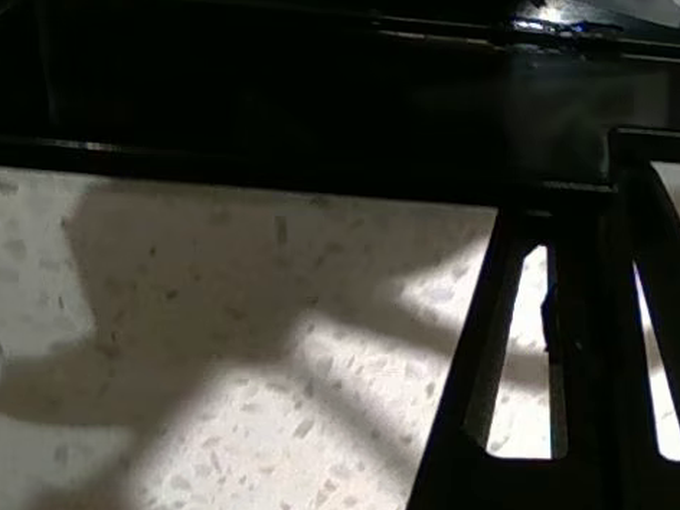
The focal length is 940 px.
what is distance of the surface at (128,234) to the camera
Roughly 18.2 cm.
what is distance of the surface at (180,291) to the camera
Roughly 18.8 cm.
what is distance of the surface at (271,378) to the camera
Roughly 19.7 cm.
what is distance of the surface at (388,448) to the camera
Roughly 20.4 cm.
